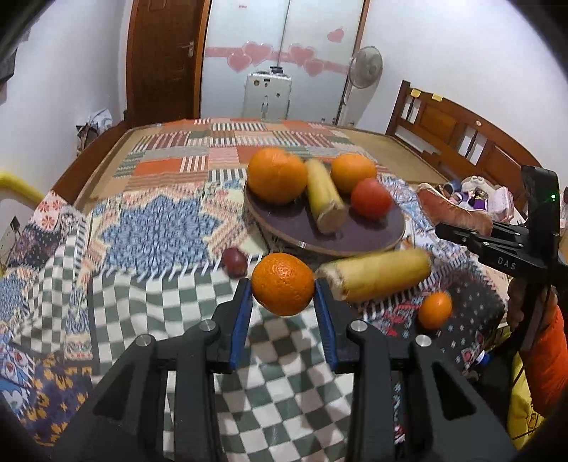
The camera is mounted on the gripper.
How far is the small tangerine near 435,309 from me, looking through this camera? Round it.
Approx. 14 cm.
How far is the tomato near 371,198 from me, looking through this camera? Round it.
Approx. 23 cm.
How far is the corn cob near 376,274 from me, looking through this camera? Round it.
Approx. 16 cm.
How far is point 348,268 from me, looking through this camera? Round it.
Approx. 16 cm.
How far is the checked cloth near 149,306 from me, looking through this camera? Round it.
Approx. 14 cm.
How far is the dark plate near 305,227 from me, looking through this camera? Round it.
Approx. 23 cm.
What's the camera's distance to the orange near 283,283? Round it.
Approx. 11 cm.
